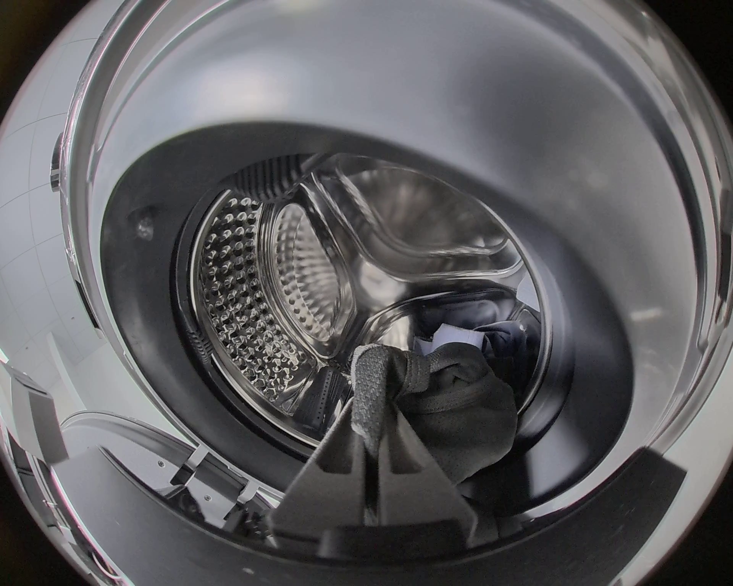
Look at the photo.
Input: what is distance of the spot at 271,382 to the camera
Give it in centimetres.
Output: 35.1 cm
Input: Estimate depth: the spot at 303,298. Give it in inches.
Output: 16.8 in
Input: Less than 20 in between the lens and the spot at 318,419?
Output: yes
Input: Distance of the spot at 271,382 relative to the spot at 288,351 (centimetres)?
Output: 8.0 cm
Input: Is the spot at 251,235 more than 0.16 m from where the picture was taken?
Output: yes
